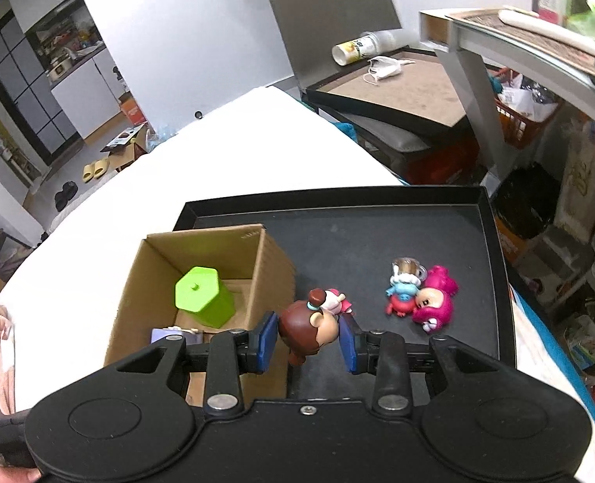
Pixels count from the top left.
(1) Find out if the spot at pixel <456, 80> is farther than 49 centimeters from the camera
Solution: No.
(2) Checking: how far is the spot at pixel <463, 108> from my camera right now? Measure in cm.
Solution: Approximately 45.1 centimeters.
(3) is the spot at pixel <106, 227> further away than 28 centimeters from cam
Solution: Yes.
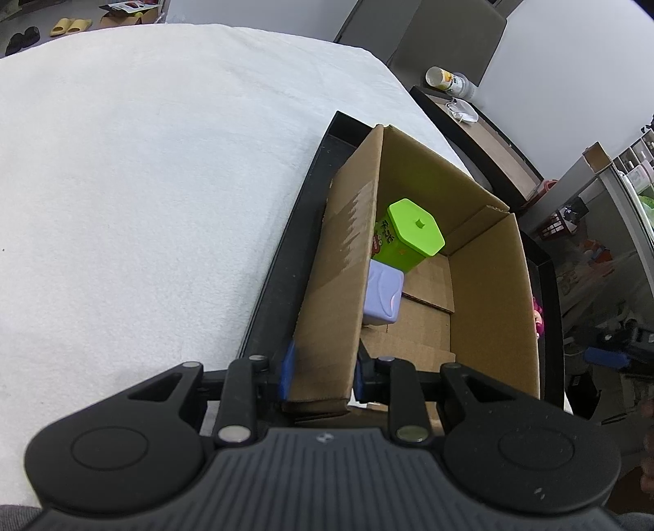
(4) Find out if the spot at pixel <436, 331> is farther than 63 centimeters from the camera
Solution: No.
(5) Checking: how far is the spot at pixel <323, 406> from my camera right now? Measure in cm.
Solution: Approximately 12.0 centimeters.
(6) is the spot at pixel <118, 280> further away than 10 centimeters from cam
Solution: Yes.
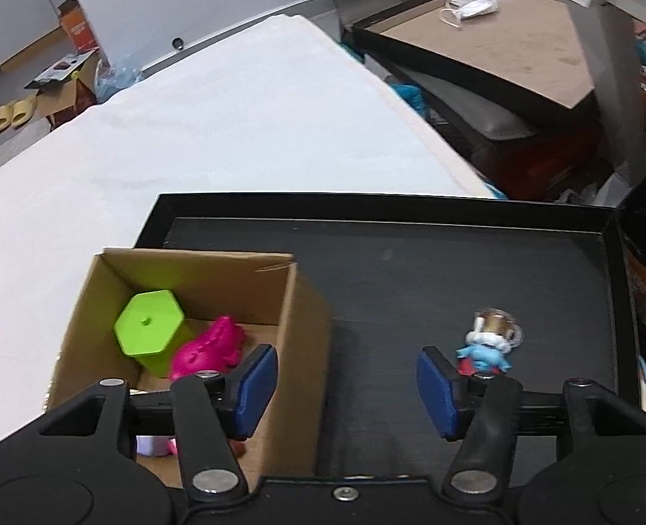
(7) Find out if the spot at pixel <101, 238> is farther than 30 centimeters from the camera
Solution: Yes.
(8) Checking: how far is the spot at pixel <312, 227> from my camera right now? Measure in cm.
Solution: Approximately 37.0 centimeters.
(9) is the spot at pixel <356, 128> further away than 64 centimeters from cam
Solution: No.
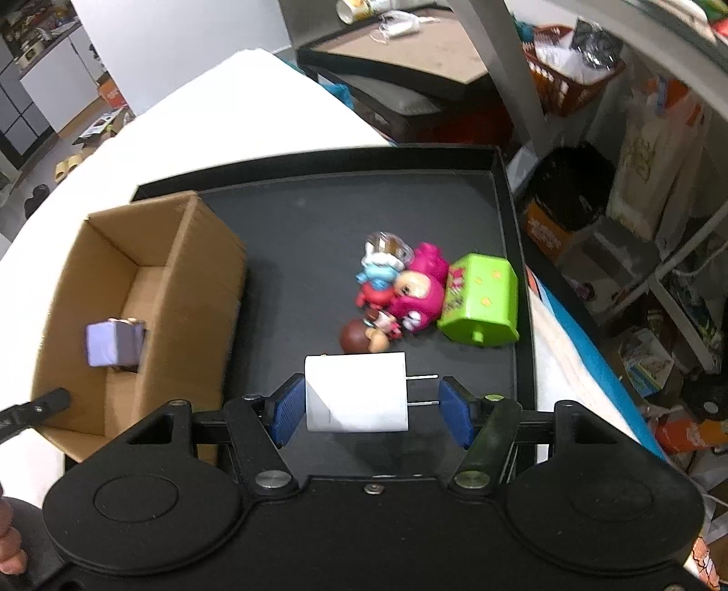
(10) Find out if the spot at pixel <593, 115> is farther than 20 centimeters from the camera
Solution: Yes.
(11) Checking: how far is the spot at pixel <461, 239> from my camera right now? Measure in cm.
Solution: Approximately 27.1 centimeters.
(12) is the spot at pixel <210, 380> further away than 36 centimeters from cam
Solution: No.
